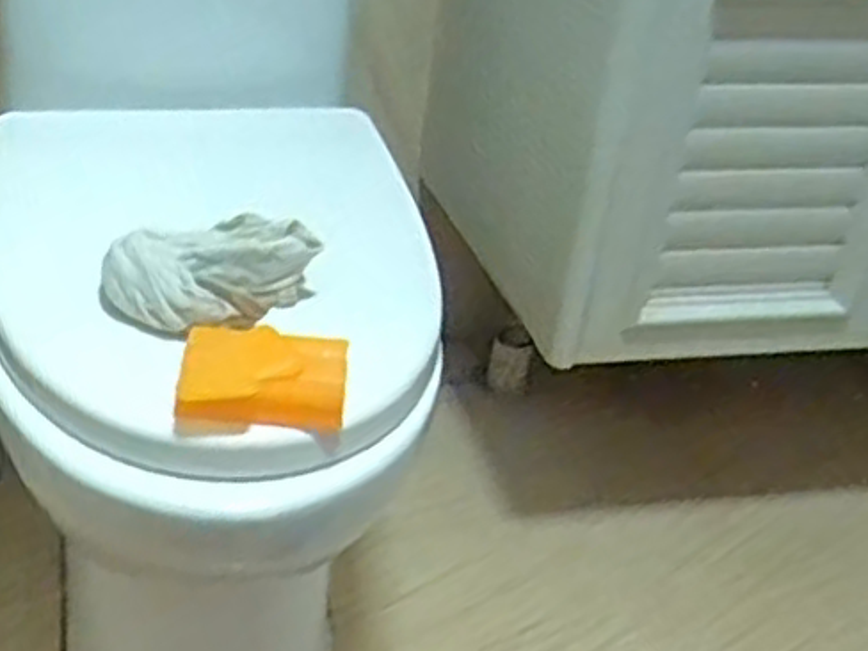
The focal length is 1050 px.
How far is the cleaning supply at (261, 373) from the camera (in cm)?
63.1
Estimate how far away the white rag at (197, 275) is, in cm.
72.2
